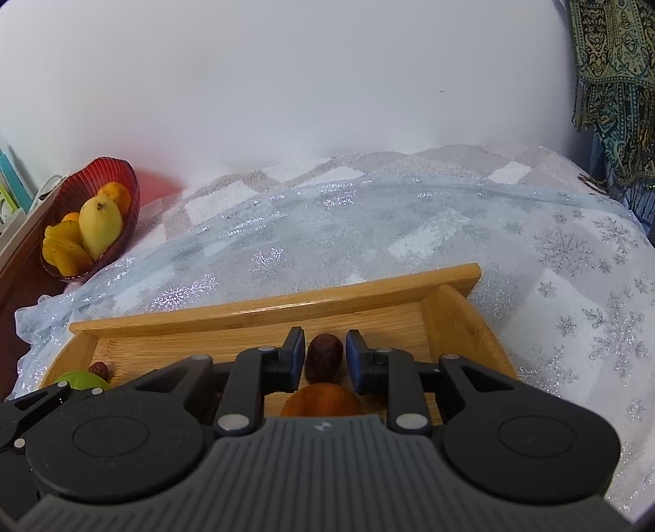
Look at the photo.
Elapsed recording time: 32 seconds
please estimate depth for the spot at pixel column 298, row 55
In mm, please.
It's about 350 millimetres away.
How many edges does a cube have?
A cube has twelve edges.
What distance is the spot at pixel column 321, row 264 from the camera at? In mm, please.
That's 260 millimetres.
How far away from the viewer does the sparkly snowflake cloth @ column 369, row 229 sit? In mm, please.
Close to 281 millimetres.
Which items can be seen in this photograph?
Gripper, wooden tray, fruit, red bowl, cloths
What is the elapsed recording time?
32 seconds
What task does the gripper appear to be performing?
It appears to be picking up a dark reddish-brown oval item from the wooden tray.
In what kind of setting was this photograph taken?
It shows a cloth-covered table against a plain white wall.
